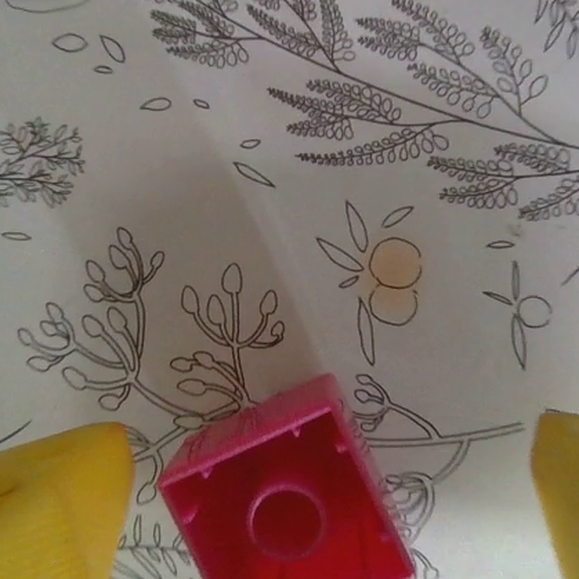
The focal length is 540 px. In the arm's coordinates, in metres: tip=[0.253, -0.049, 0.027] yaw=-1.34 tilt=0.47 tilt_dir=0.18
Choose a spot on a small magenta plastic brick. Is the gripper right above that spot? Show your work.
Small magenta plastic brick: pixel (271, 495)
Going straight down, the gripper lands at: (331, 445)
Error right in the image ≈ -0.011 m
Error up in the image ≈ -0.006 m
Image right, in the arm's axes = (cos(yaw), sin(yaw)) = (cos(-1.34), sin(-1.34)) = (0.229, -0.973)
Image up, in the arm's axes = (-sin(yaw), cos(yaw)) = (0.973, 0.229)
Move = error right * image right + error up * image up = -0.011 * (0.229, -0.973) + (-0.006) * (0.973, 0.229) = (-0.008, 0.009) m
Target = tip + move = (0.253, -0.049) + (-0.008, 0.009) = (0.245, -0.040) m
Distance to move = sqrt((-0.008)^2 + 0.009^2) = 0.012 m
Lined up (within 0.02 m)? 0.012 < 0.02, so yes
